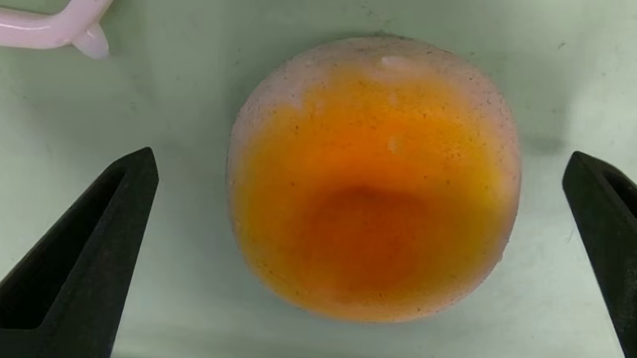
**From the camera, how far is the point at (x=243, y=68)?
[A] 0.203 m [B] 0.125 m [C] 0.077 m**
[B] 0.125 m

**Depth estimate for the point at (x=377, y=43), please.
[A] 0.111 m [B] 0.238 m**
[A] 0.111 m

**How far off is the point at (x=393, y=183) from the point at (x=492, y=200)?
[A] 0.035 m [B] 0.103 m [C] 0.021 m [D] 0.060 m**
[C] 0.021 m

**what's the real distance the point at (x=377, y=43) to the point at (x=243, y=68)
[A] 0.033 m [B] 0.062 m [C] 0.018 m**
[A] 0.033 m

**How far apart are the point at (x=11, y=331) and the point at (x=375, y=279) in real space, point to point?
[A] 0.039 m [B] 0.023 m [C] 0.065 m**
[C] 0.065 m

